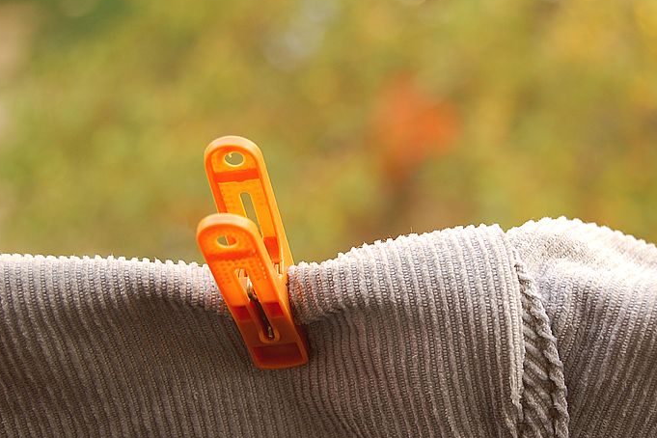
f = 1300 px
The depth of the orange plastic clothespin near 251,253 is 349 mm.
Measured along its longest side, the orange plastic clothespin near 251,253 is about 67 mm.
